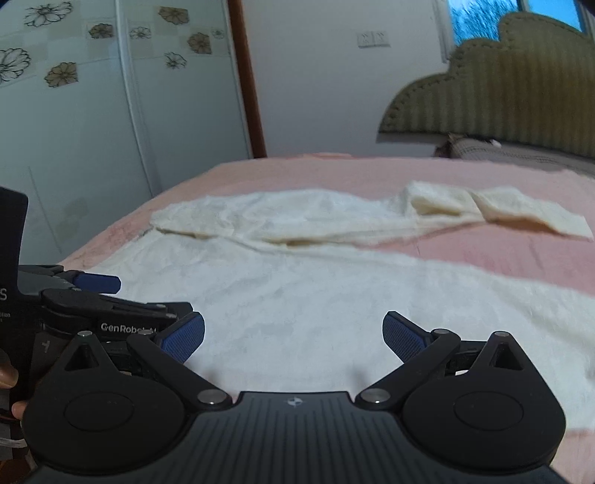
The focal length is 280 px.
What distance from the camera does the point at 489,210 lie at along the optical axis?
12.61 inches

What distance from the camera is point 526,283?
0.210 meters

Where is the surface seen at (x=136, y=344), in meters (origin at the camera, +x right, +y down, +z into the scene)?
(-0.052, 0.030, 0.076)

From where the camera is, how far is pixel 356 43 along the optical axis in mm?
1133

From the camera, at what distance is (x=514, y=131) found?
981mm

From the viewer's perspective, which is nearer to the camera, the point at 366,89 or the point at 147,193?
the point at 147,193

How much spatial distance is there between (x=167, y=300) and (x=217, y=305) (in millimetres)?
66

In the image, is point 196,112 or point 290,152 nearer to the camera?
point 196,112

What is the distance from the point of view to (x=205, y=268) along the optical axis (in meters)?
0.326

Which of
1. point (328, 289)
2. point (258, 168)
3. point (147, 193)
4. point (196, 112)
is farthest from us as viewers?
point (196, 112)

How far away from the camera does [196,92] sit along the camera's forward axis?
45.14 inches

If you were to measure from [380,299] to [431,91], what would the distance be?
1.325m

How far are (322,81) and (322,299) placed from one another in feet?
4.726

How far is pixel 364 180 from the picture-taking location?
540 mm

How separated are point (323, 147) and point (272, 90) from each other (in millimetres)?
467

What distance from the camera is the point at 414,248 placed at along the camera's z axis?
0.310 metres

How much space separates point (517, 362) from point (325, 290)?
20.8 cm

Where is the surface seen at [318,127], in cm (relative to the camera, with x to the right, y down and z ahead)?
(12.1, -70.4, 146.4)

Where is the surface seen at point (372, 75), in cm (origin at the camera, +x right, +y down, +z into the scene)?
(39.4, -91.1, 119.7)

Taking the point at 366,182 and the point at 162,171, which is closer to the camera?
the point at 366,182

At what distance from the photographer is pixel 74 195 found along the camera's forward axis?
68.0cm

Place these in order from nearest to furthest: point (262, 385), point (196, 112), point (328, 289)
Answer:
point (262, 385)
point (328, 289)
point (196, 112)

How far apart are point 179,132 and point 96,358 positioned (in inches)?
50.18
